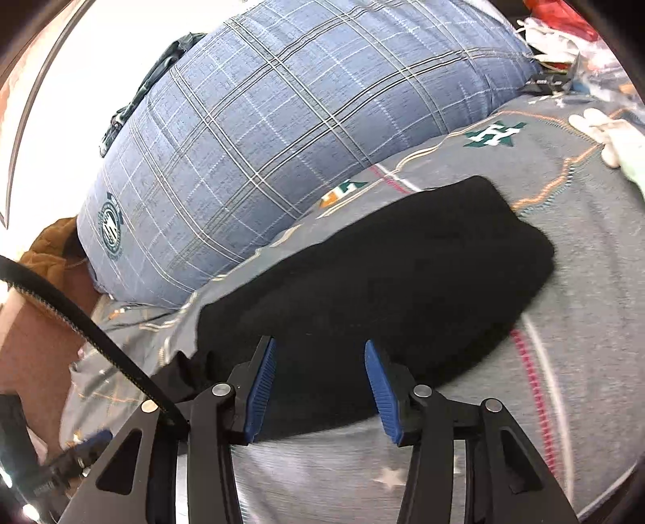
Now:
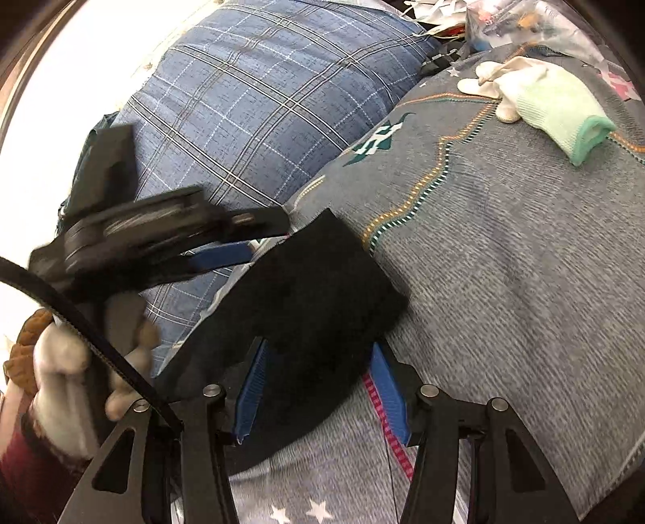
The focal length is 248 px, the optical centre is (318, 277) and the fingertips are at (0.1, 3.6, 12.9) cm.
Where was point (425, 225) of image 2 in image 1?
[556, 219]
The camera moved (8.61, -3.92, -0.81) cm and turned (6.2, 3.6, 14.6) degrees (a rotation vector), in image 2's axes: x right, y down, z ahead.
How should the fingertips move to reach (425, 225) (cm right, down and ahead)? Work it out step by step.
Same point in image 1: (556, 219)
Lens distortion: too large to triangulate
Estimated depth ≈ 13.6 cm
Right of the camera ≈ 6.3 cm
Down from the camera ≈ -3.0 cm
Offset = (right, down, depth) − fingertips = (6.3, -3.0, 13.6) − (0.1, 3.6, 12.9) = (6.2, -6.6, 0.7) cm
If I closed now, would that point be between the fingertips? no
